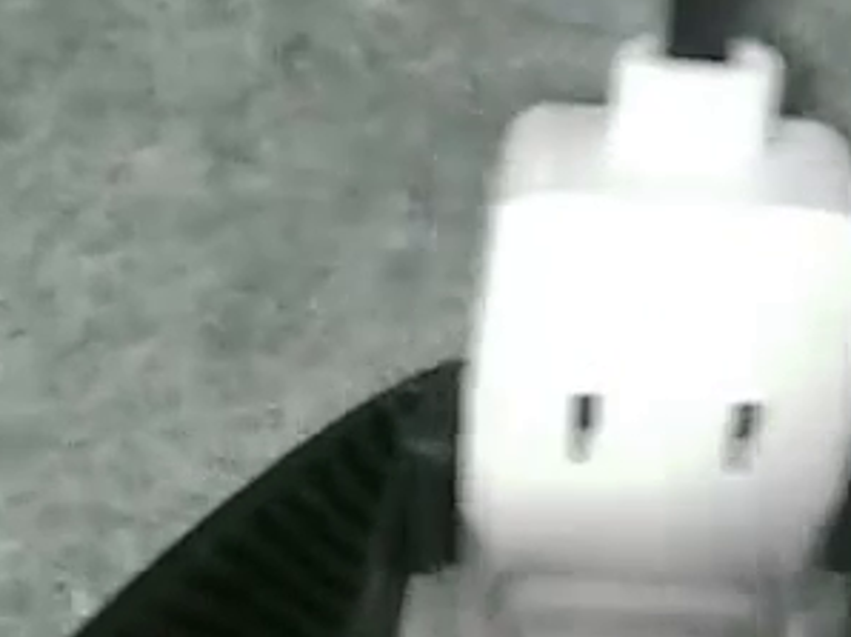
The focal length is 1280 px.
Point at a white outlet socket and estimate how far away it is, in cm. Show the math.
Location: (663, 347)
Edge pixels: (461, 429), (844, 491)
Span in pixels = sqrt((844 - 461)**2 + (491 - 429)**2) = 388 px
Real span ~ 3.1 cm
Distance = focal length * real span / span in pixels = 1280 * 3.1 / 388 = 10.2 cm
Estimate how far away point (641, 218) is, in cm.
9.4
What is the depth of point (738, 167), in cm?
9.7
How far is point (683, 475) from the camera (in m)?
0.102
